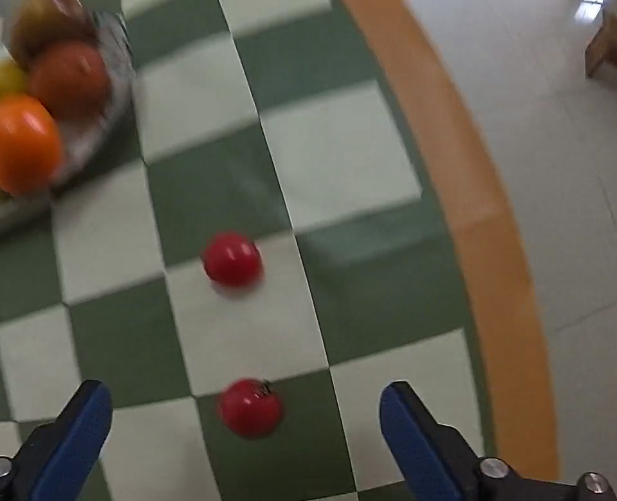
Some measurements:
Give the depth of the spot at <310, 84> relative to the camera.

Depth: 23.3cm.

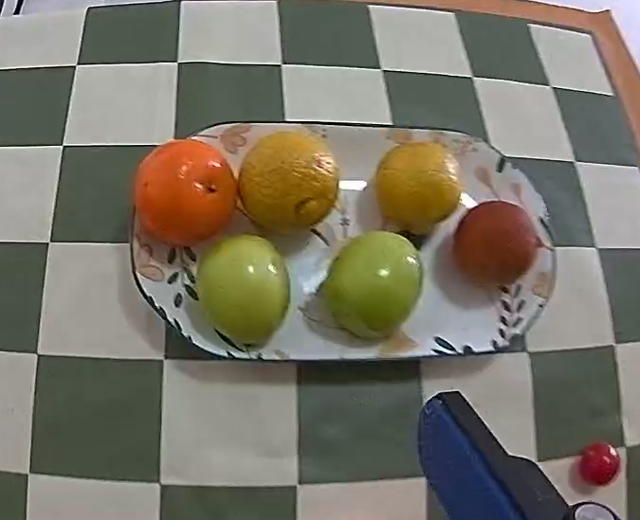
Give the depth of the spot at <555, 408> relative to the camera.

Depth: 37.1cm.

